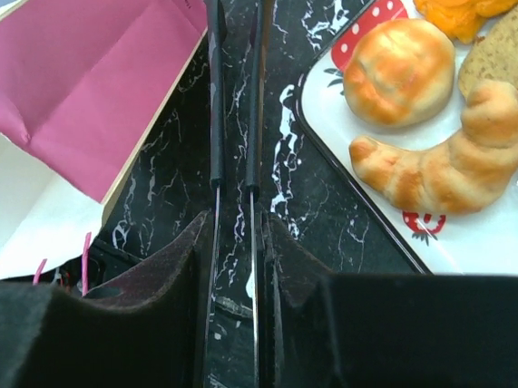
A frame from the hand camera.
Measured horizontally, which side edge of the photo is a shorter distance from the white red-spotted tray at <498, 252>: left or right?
right
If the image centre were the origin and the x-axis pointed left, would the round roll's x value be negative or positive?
negative
